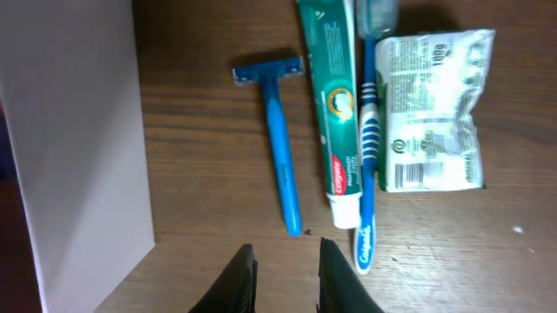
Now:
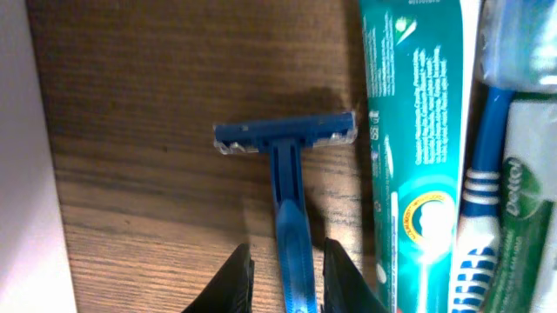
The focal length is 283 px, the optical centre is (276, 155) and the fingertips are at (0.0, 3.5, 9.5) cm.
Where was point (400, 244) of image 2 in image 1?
[328, 117]
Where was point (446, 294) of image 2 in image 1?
[355, 142]
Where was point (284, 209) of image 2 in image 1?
[271, 103]
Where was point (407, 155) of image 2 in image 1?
[326, 71]
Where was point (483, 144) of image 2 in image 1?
[366, 70]
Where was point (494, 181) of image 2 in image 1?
[372, 86]
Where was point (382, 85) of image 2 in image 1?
[312, 41]
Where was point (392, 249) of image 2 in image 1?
[325, 121]
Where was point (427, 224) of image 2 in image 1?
[339, 104]
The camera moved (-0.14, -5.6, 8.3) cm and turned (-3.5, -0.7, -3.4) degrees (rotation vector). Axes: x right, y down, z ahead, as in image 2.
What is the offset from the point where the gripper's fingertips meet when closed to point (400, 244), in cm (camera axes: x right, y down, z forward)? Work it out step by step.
Same point in image 1: (328, 117)
Lens distortion: small
Corrected for the turn = (328, 117) rotated by (3.5, 0.7, 3.4) degrees = (335, 102)
Parallax in y = 102 - 244 = -142 px
Pixels from centre = 102 - 155 = -53 px
Depth = (focal length * move down - pixels from centre * move ahead) / parallax = (283 * (-5.6) - (-53) * 8.3) / (-142) = (-1584.8 - (-439.9)) / (-142) = -1144.9 / (-142) = 8.1 cm
Right of the camera = (x - centre x) * depth / focal length = (400 - 276) * 8.1 / 283 = 3.5 cm
Down from the camera = (y - centre y) * depth / focal length = (244 - 155) * 8.1 / 283 = 2.5 cm
Offset = (right, down, depth) - fingertips = (3.5, 2.5, 8.1) - (0.0, 3.5, 9.5) = (3.5, -1.0, -1.4) cm
Between the fingers? maybe
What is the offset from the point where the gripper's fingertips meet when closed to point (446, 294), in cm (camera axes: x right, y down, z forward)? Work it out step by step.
Same point in image 1: (355, 142)
Lens distortion: small
Corrected for the turn = (355, 142) rotated by (3.5, 0.7, 3.4) degrees = (360, 129)
Parallax in y = 129 - 294 = -165 px
Pixels from centre = 129 - 155 = -26 px
Depth = (focal length * move down - pixels from centre * move ahead) / parallax = (283 * (-5.6) - (-26) * 8.3) / (-165) = (-1584.8 - (-215.8)) / (-165) = -1369 / (-165) = 8.3 cm
Right of the camera = (x - centre x) * depth / focal length = (446 - 276) * 8.3 / 283 = 5.0 cm
Down from the camera = (y - centre y) * depth / focal length = (294 - 155) * 8.3 / 283 = 4.1 cm
Offset = (right, down, depth) - fingertips = (5.0, 4.1, 8.3) - (0.0, 3.5, 9.5) = (5.0, 0.6, -1.2) cm
Between the fingers? no
